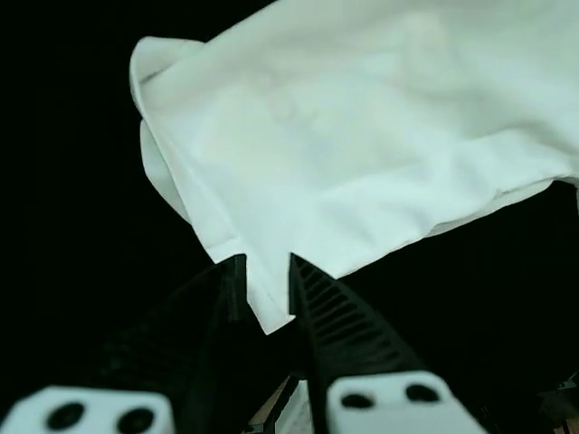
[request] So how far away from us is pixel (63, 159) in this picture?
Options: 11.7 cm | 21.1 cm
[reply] 21.1 cm
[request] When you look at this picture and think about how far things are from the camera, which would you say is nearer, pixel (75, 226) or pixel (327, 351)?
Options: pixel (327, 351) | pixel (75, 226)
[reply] pixel (327, 351)
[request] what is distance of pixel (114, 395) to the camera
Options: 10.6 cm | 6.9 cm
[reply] 6.9 cm
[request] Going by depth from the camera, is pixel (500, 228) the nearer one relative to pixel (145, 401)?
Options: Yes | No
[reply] No
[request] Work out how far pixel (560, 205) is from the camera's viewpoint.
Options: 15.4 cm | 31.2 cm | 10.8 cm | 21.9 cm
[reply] 21.9 cm
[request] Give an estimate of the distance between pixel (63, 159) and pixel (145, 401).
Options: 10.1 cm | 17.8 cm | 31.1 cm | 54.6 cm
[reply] 17.8 cm
